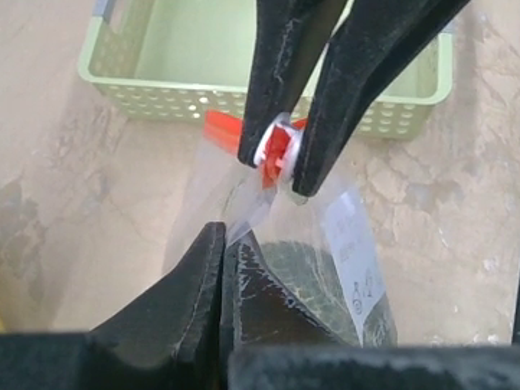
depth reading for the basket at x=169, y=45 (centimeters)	55.7
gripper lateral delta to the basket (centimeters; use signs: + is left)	7.7
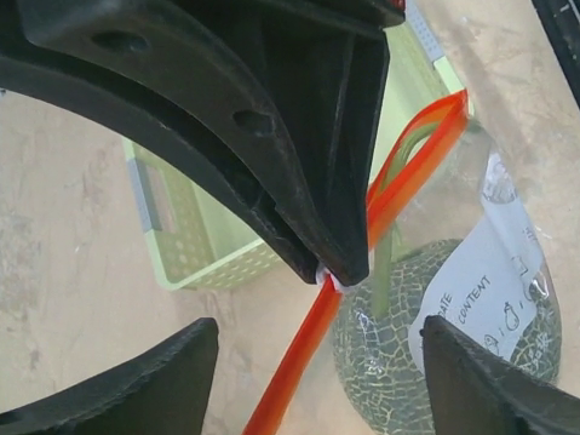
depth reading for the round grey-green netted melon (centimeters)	21.8
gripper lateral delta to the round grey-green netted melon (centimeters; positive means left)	-2.6
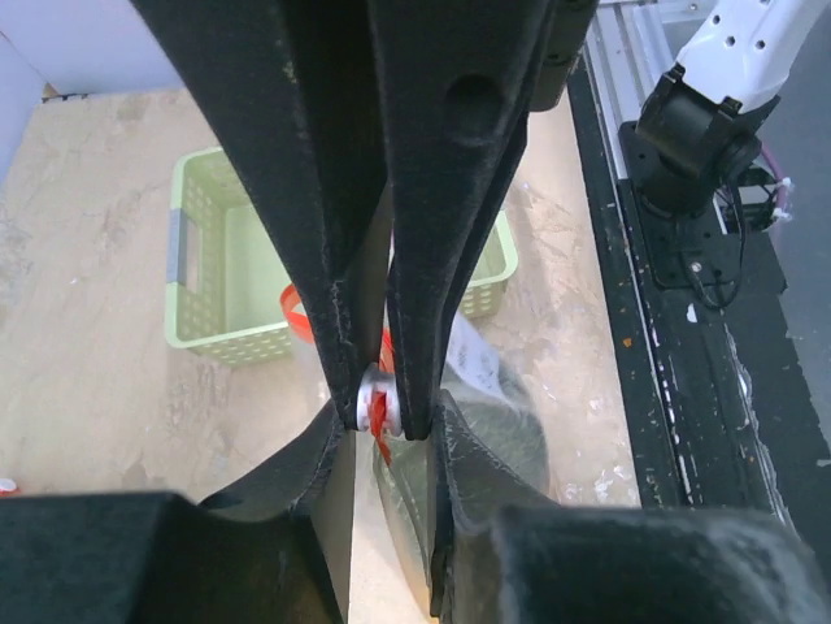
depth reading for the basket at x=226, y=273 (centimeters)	52.7
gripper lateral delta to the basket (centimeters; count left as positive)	19.4
